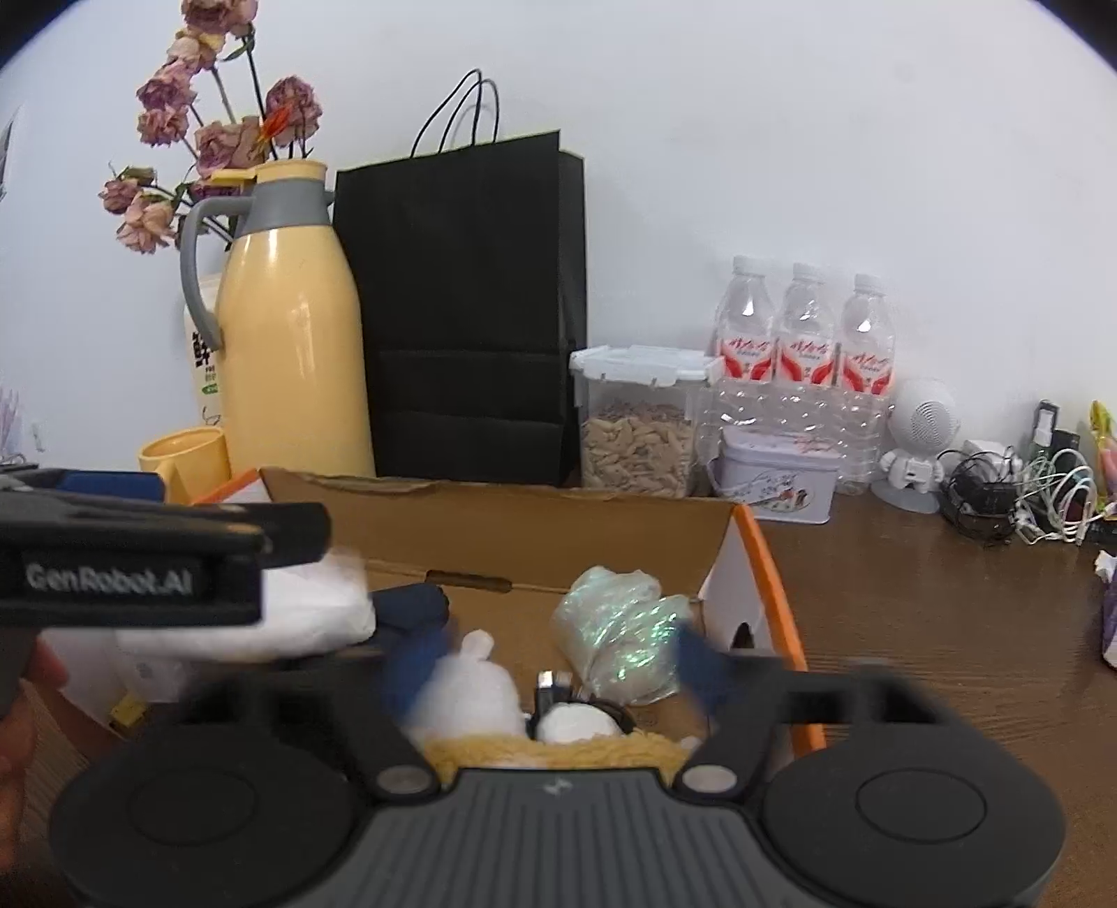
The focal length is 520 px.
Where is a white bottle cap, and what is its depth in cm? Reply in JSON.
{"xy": [870, 285], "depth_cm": 41.0}
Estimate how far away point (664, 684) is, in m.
0.225
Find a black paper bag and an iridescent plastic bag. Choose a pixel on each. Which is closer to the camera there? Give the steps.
Black paper bag: at (467, 244), depth ≈ 42.0 cm
Iridescent plastic bag: at (614, 628), depth ≈ 22.0 cm
Comparison: 22.0 < 42.0
Closer: iridescent plastic bag
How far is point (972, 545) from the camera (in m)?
0.374
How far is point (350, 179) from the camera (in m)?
0.425
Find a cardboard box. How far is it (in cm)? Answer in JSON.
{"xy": [506, 553], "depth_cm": 32.0}
